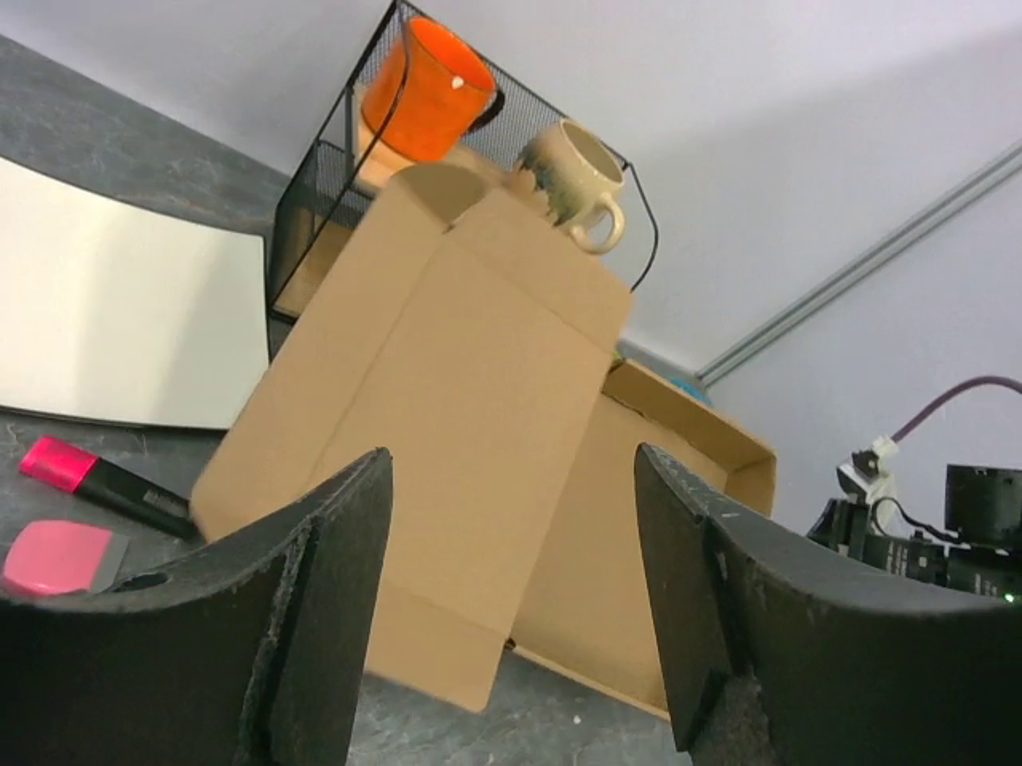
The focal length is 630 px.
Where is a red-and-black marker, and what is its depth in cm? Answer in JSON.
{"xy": [55, 461], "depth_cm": 37.2}
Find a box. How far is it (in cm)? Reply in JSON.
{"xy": [452, 343], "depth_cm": 42.6}
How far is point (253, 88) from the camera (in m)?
0.636
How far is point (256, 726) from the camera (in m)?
0.075
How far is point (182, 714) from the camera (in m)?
0.061
